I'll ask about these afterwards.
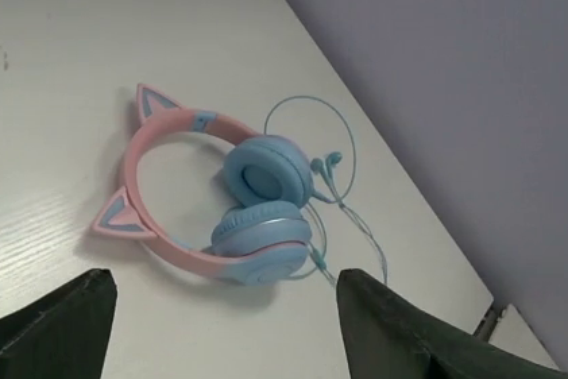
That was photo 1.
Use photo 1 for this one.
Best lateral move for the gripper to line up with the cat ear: left.
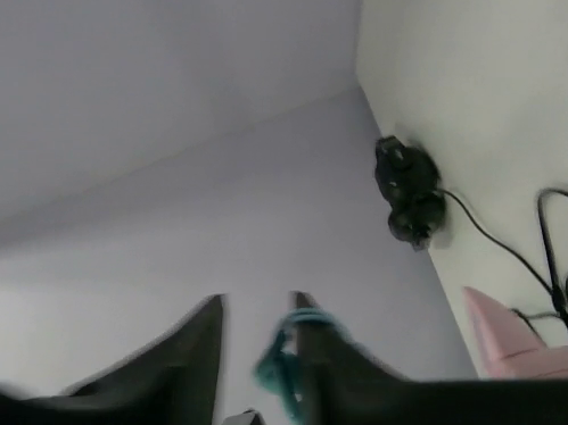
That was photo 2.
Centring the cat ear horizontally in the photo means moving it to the left.
